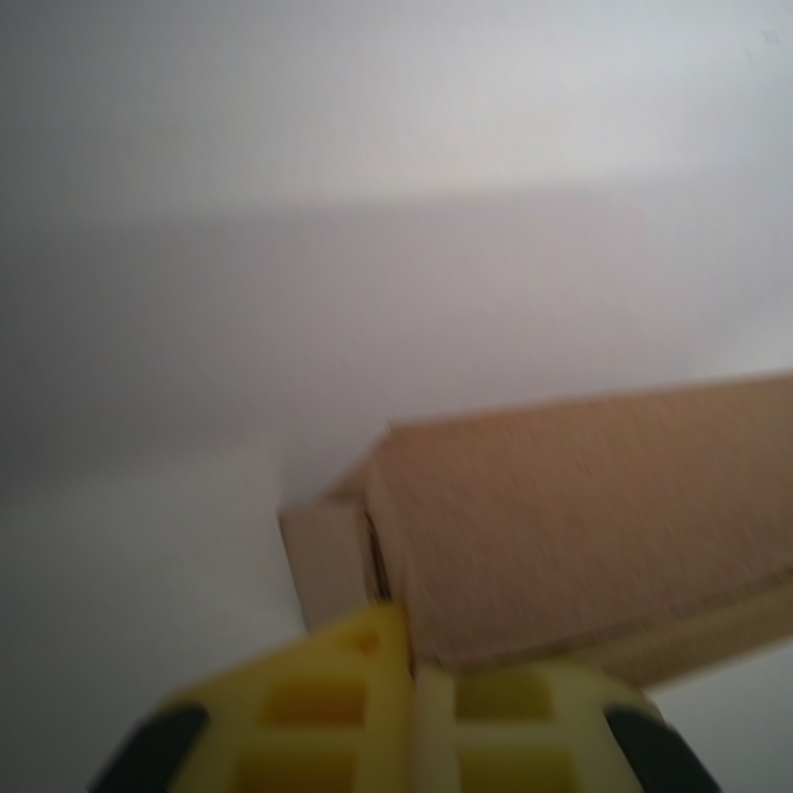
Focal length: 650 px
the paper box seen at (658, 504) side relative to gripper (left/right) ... Right.
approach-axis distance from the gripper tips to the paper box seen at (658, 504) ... 15 mm.
